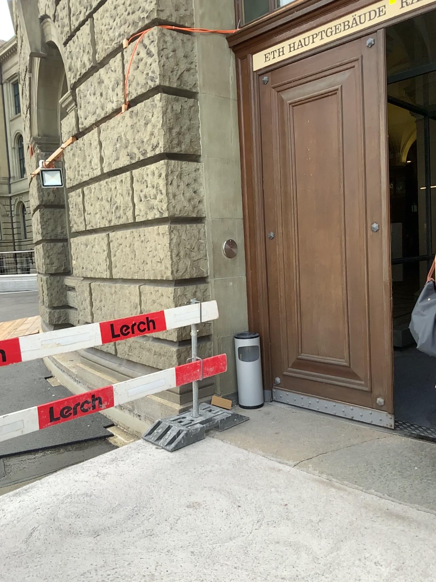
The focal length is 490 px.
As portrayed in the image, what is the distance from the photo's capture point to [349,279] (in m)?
3.65

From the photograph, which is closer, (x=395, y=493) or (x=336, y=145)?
(x=395, y=493)

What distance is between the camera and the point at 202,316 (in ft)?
11.9

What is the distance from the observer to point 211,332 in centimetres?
423

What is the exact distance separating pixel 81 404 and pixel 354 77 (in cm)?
294

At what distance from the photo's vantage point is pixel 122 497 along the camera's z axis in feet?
9.32

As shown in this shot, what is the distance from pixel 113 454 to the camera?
3393 millimetres

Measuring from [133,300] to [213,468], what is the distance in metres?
1.91

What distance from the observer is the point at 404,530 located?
2.36m

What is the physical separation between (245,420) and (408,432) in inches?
47.9

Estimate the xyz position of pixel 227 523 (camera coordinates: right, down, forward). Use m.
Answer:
(0.04, 1.21, 2.52)

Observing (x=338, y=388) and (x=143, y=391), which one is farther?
(x=338, y=388)

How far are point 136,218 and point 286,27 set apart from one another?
195 cm

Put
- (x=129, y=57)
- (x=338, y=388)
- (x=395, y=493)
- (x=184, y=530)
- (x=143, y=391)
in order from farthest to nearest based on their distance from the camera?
(x=129, y=57)
(x=338, y=388)
(x=143, y=391)
(x=395, y=493)
(x=184, y=530)

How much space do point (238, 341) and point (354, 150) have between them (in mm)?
1777

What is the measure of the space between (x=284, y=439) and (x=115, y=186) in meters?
2.75

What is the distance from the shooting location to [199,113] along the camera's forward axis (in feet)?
13.4

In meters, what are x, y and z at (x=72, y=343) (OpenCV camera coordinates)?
(-0.94, 0.35, 3.10)

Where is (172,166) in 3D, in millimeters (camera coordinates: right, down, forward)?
(-375, -998, 3932)

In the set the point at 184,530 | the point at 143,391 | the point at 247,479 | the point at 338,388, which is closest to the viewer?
the point at 184,530

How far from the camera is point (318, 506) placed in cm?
259

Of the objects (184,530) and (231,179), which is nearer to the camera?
(184,530)

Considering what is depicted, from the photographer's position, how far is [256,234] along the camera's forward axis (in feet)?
13.8
